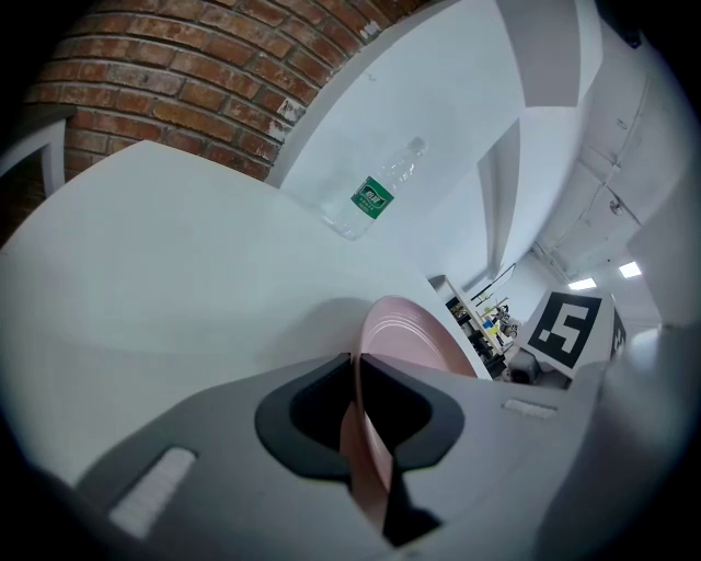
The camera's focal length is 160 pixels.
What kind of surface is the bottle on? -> A plain white tabletop.
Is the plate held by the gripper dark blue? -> No, it's pink.
Roughly how far is the spot at pixel column 429, row 136 from the green label seen at column 378, row 198 in the actual scene, in centimeters? Format: JSON -> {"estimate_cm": 22.4}
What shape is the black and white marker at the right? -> The marker is square.
Compared with the spot at pixel column 398, row 330, is the green label seen at column 378, row 198 farther from the camera? Format: JSON -> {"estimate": true}
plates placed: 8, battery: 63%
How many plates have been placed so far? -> So far, 8 plates have been placed.
Tell me the distance from the camera to the spot at pixel column 393, row 162. Give it in centimeters. Format: JSON -> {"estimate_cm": 25.1}
What's the distance from my viewpoint to the spot at pixel column 227, row 180, in centimeters? Format: JSON -> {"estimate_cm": 18.6}
